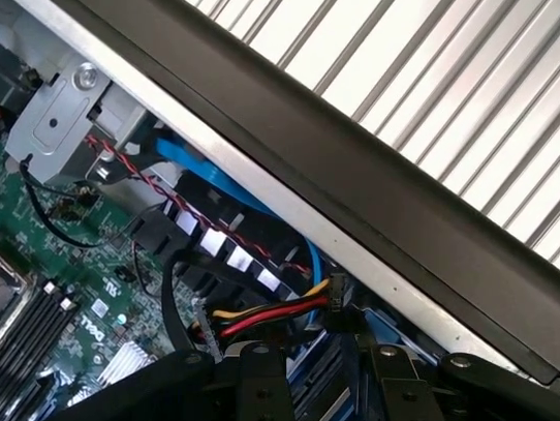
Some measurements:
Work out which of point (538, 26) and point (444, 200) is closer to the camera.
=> point (444, 200)
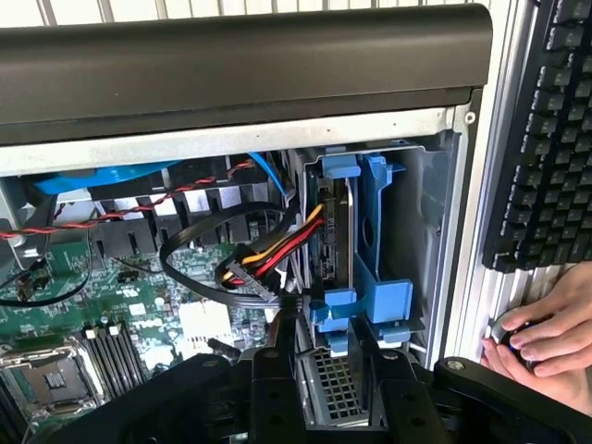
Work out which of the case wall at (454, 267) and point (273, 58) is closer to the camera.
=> point (273, 58)
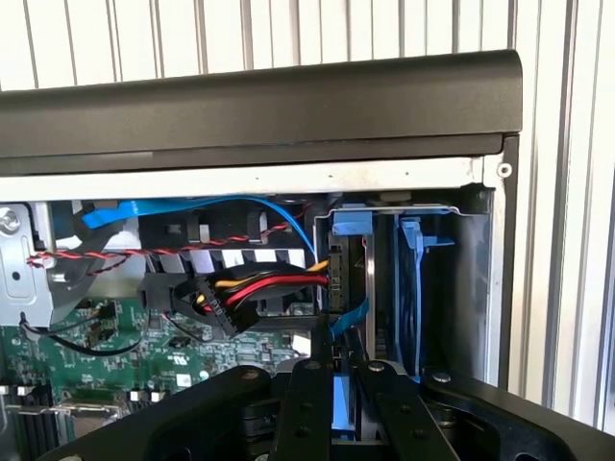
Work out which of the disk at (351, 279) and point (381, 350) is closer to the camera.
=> the disk at (351, 279)
